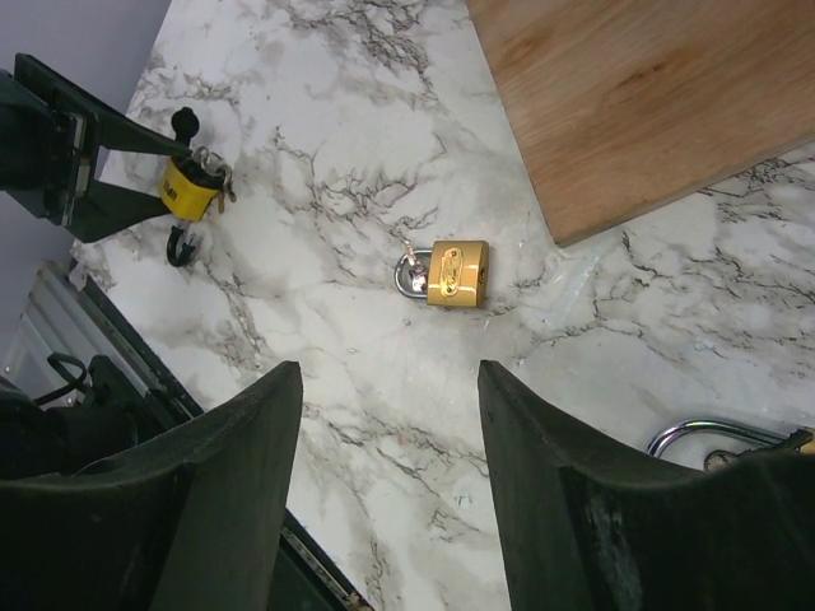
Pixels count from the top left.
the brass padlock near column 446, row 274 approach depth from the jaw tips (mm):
108
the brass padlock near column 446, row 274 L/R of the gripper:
right
